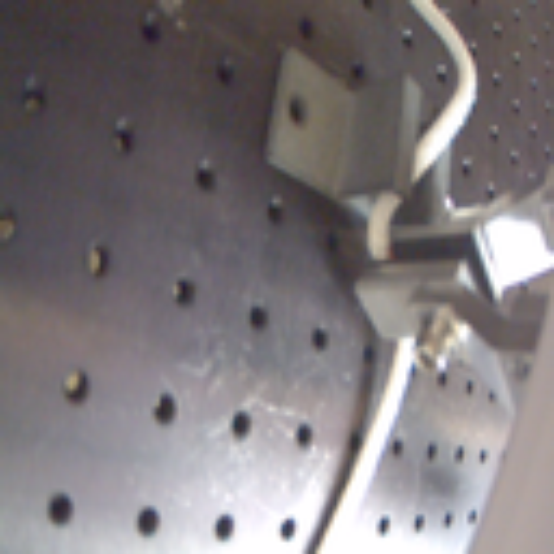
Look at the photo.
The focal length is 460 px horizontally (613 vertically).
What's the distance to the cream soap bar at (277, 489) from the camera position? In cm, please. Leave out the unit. Can't see any cream soap bar.
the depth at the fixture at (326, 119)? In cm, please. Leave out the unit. 14.2
